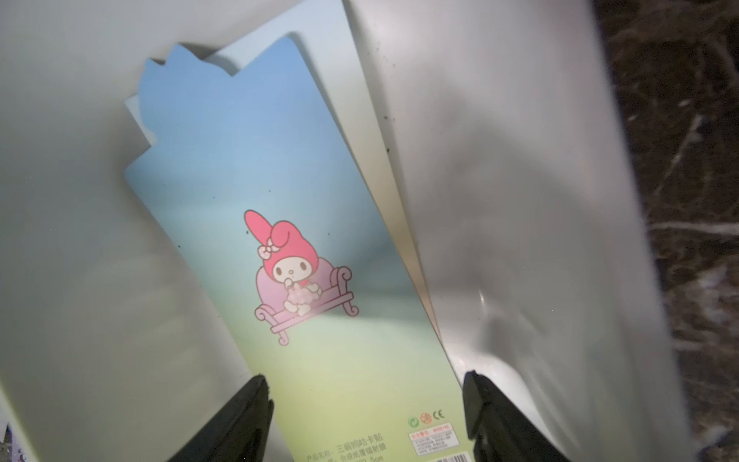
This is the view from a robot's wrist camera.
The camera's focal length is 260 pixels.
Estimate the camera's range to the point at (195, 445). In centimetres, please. about 6.2 cm
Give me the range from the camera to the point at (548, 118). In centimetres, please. about 9.1 cm
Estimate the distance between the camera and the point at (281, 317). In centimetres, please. about 12.7 cm
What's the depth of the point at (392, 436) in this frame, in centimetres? about 12.7 cm
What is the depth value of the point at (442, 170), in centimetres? about 10.1 cm
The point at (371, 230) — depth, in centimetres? about 11.1 cm
